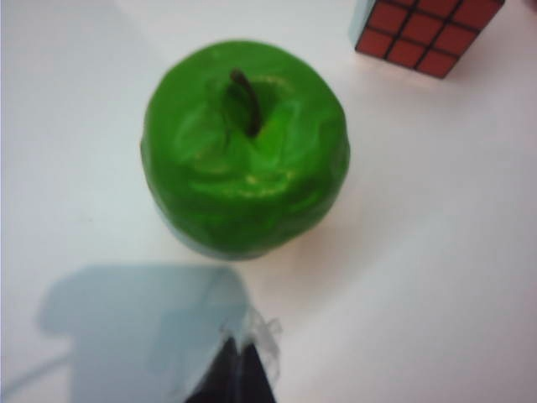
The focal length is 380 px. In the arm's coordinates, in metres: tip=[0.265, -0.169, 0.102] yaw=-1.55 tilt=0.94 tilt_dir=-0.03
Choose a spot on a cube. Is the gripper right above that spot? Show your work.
Cube: pixel (422, 35)
Going straight down, the gripper lands at: (239, 365)
Error right in the image ≈ 0.089 m
Error up in the image ≈ 0.165 m
Image right, in the arm's axes = (cos(yaw), sin(yaw)) = (cos(-1.55), sin(-1.55)) = (0.021, -1.000)
Image up, in the arm's axes = (-sin(yaw), cos(yaw)) = (1.000, 0.021)
Move = error right × image right + error up × image up = 0.089 × (0.021, -1.000) + 0.165 × (1.000, 0.021) = (0.167, -0.086) m
New position = tip + move = (0.265, -0.169) + (0.167, -0.086) = (0.432, -0.255) m
Distance to move = √(0.167² + (-0.086)²) = 0.188 m
Lined up (within 0.02 m)? 0.188 ≥ 0.02, so no
